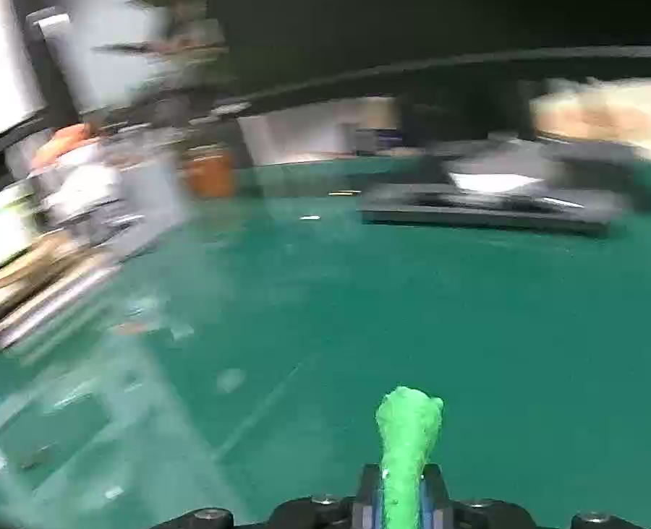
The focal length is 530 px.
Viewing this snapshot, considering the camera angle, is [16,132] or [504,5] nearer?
[504,5]

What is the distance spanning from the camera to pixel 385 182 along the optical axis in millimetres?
509

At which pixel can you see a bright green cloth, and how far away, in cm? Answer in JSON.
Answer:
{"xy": [406, 498], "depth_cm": 11.4}

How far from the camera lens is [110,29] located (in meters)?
1.26

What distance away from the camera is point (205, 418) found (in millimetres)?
291

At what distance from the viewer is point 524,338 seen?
0.27 meters

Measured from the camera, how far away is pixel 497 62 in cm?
36.2

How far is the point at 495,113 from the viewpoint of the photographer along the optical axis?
1.571 feet

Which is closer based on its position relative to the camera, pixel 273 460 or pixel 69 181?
pixel 273 460

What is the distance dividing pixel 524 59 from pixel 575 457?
0.28 m

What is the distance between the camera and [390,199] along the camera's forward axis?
468 mm

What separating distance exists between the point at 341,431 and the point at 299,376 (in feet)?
0.19

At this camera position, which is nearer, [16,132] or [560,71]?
[560,71]

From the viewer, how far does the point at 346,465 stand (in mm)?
228

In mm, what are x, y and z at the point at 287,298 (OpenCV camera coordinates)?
(-27, 24, 388)

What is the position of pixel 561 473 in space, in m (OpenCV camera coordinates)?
(0.093, 0.081, 0.186)

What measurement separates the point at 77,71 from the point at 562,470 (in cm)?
125.2

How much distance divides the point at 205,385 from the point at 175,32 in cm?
61.7
